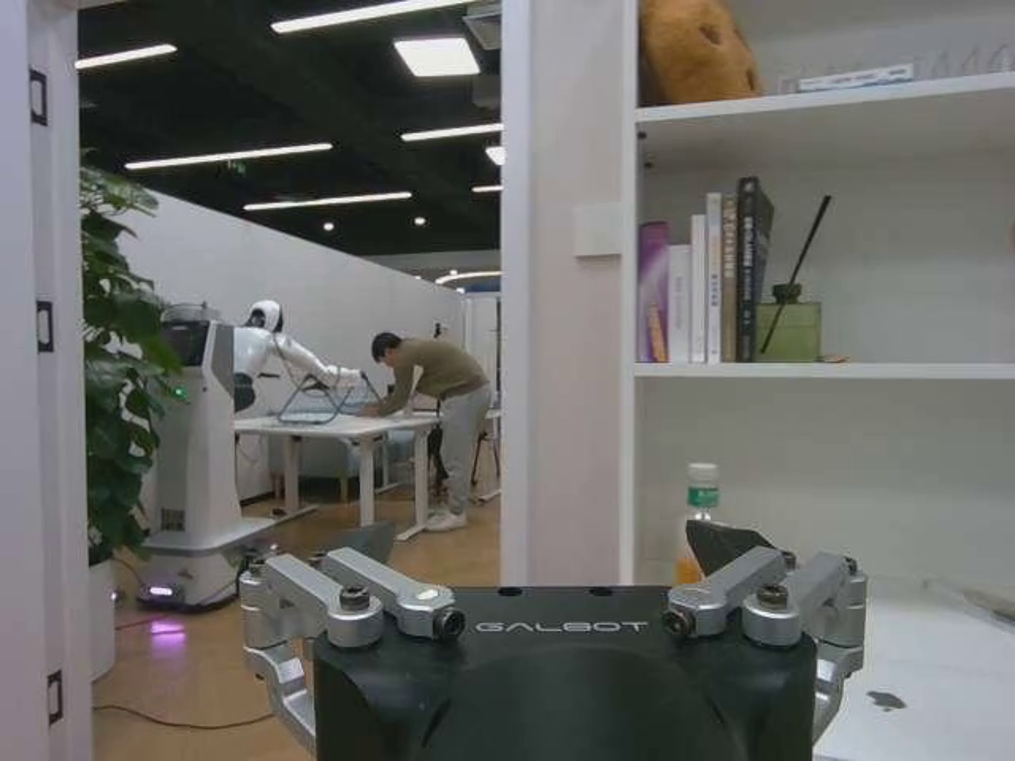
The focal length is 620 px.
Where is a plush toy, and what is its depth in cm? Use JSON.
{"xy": [695, 54], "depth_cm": 81.3}
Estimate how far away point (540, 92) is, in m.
1.123
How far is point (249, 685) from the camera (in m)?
2.049
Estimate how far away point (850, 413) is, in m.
0.991
